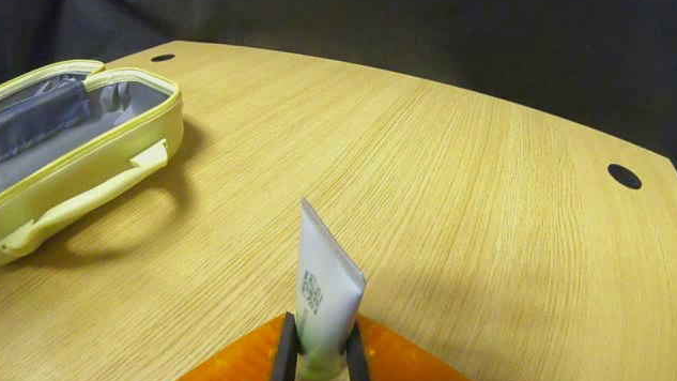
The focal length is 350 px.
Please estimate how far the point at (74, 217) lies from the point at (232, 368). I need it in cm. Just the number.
19.0
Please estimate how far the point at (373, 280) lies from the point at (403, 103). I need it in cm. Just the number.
30.6
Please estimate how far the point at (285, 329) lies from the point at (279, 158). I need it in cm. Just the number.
22.0
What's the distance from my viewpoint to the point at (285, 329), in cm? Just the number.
13.5
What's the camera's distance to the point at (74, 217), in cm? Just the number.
20.1
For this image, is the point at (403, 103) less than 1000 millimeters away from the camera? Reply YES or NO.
YES
